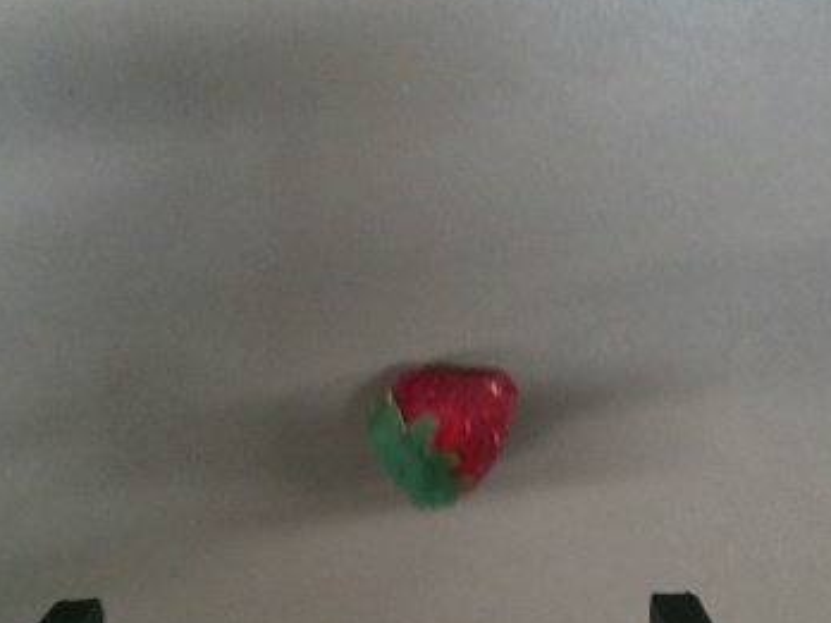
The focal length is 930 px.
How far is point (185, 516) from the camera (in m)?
0.24
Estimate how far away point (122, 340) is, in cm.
22.5
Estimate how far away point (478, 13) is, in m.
0.20
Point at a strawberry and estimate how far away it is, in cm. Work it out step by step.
Position in the image: (442, 416)
Edge pixels: (392, 477), (499, 371)
Size in the image = √((499 - 392)² + (477 - 371)²) = 151 px
True size ≈ 3.6 cm
Depth = focal length × true size / size in the image = 930 × 3.6 / 151 = 22.2 cm
